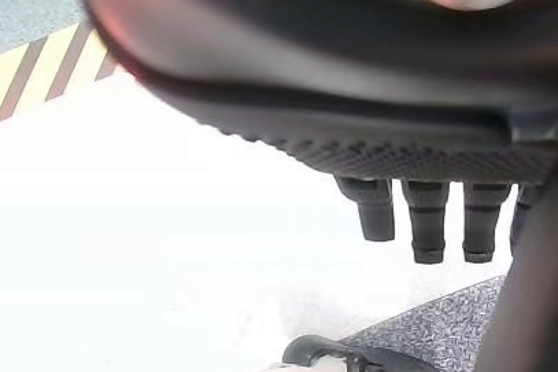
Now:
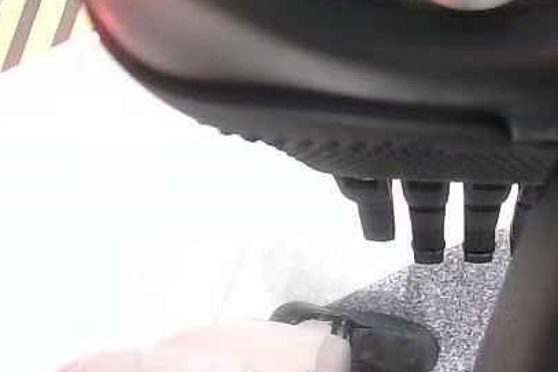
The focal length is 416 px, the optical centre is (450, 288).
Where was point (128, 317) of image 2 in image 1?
[146, 342]
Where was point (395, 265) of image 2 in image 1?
[408, 304]
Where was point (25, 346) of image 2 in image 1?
[43, 365]
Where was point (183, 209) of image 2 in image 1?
[208, 240]
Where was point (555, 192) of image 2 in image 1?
on the gripper
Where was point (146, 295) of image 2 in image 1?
[165, 321]
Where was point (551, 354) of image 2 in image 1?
on the gripper
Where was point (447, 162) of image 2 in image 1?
on the gripper
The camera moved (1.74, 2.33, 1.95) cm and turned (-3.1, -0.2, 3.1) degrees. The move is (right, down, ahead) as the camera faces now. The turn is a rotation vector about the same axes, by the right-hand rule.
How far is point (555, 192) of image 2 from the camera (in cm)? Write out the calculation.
In image 1: it moves with the camera, so can't triangulate
Estimated depth: about 6.7 cm
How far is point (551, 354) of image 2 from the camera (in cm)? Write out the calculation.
In image 1: it moves with the camera, so can't triangulate
Estimated depth: about 6.8 cm
